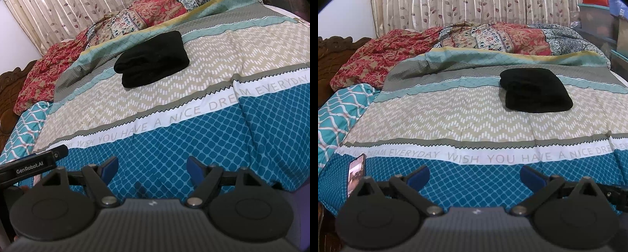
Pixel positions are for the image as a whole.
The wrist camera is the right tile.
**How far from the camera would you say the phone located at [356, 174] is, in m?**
Approximately 0.277 metres.

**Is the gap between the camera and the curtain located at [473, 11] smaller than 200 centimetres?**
yes

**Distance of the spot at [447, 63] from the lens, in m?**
Somewhere near 0.660 metres.

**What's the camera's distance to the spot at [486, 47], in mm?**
The spot at [486, 47] sits about 626 millimetres away.

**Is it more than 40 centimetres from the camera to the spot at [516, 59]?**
yes

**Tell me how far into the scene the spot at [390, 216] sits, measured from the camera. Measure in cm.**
The spot at [390, 216] sits about 4.8 centimetres away.

